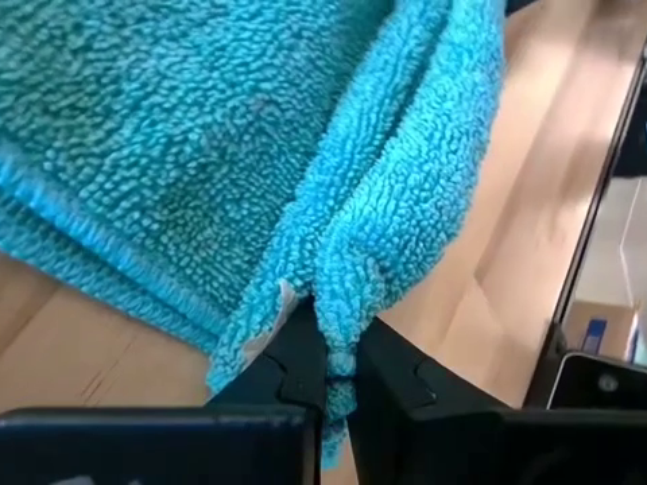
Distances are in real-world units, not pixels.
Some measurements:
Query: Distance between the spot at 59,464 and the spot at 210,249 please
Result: 6 centimeters
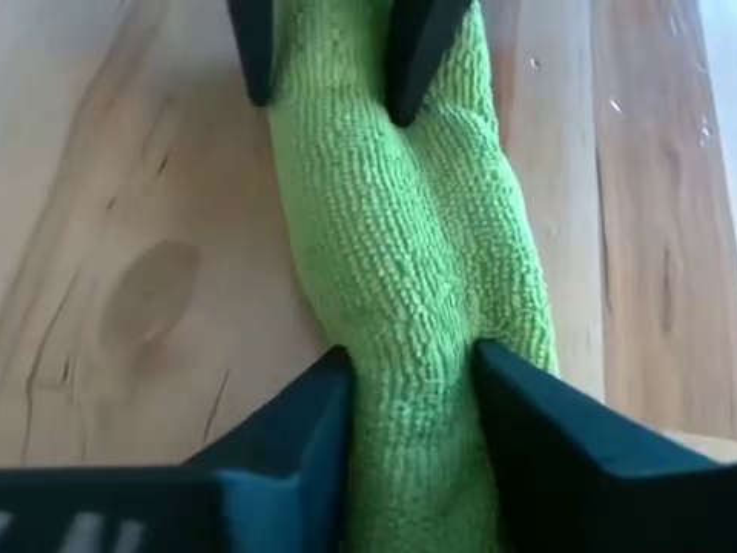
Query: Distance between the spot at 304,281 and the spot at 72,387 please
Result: 5 centimeters
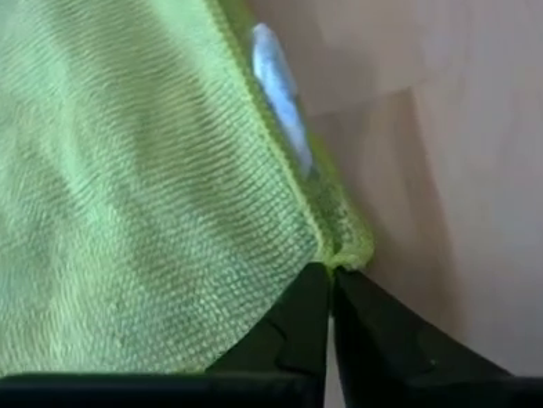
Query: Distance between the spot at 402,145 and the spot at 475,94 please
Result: 2 centimeters
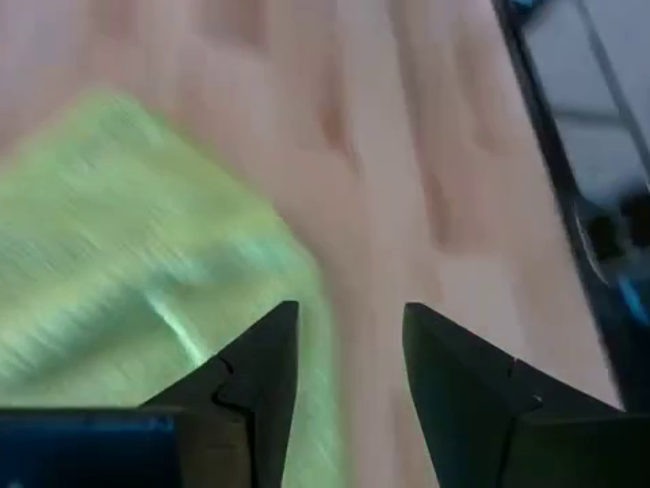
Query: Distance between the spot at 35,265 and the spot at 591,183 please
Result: 31 centimeters
